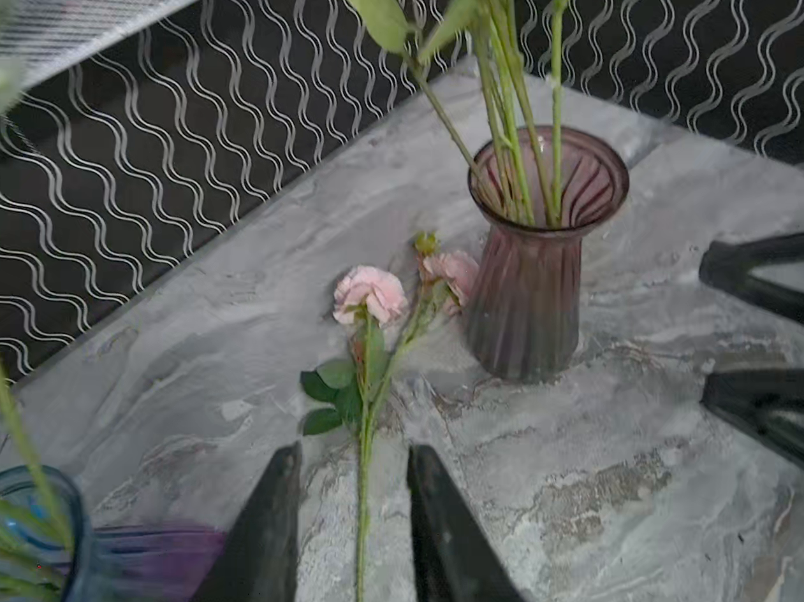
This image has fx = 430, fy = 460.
1. Estimate the distance between the camera and the brown vase near (522, 315). I need it in centimeters.
33.5
2. Please tell me how long the pink flower near (369, 288) is. I need it in centimeters.
7.6
3. quick check: the pink flower near (369, 288) or the blue vase near (135, 572) closer to cam?
blue vase
